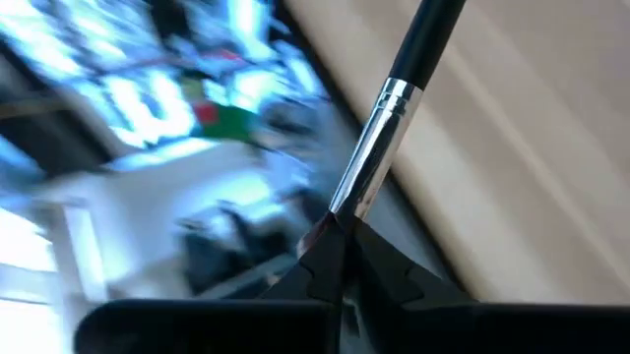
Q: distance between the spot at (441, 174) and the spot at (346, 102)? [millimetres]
It's about 168 millimetres.
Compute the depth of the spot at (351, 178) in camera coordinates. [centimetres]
The camera is 9.9 centimetres from the spot at (351, 178).
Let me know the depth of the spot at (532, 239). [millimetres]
I'd estimate 243 millimetres.
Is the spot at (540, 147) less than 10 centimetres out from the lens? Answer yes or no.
No.
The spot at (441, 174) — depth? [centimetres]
30.8 centimetres.
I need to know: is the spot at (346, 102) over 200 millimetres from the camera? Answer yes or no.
Yes.
